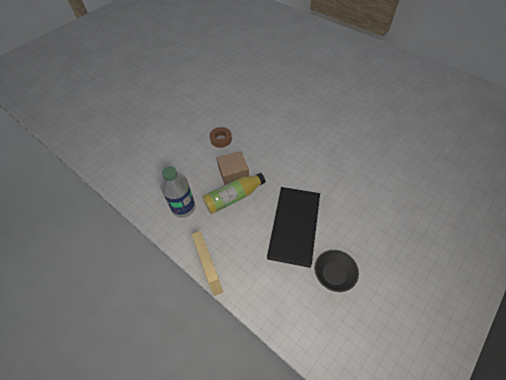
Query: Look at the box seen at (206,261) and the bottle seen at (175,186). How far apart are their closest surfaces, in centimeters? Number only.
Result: 9.6
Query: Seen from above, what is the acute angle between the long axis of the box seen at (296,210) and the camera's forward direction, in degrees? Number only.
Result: 15
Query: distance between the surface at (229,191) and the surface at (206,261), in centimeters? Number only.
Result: 19.7
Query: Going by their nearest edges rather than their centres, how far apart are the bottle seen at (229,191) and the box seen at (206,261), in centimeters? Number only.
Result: 7.7
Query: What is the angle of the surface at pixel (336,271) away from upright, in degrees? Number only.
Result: 90
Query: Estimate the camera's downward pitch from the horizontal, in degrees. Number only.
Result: 56
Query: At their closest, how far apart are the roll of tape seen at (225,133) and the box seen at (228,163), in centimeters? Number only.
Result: 6.1
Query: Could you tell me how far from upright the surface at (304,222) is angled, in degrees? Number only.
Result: 90
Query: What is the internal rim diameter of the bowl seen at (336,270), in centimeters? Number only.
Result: 8.4
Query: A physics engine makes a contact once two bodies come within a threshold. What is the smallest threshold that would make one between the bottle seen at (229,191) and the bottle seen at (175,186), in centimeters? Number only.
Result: 2.1
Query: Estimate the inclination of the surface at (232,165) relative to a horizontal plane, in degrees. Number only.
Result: 0
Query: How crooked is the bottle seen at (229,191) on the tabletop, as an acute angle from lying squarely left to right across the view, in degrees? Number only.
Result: 30
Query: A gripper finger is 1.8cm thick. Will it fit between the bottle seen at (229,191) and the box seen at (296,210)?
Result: Yes.
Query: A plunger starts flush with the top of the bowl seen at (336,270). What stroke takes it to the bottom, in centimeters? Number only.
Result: 2.0
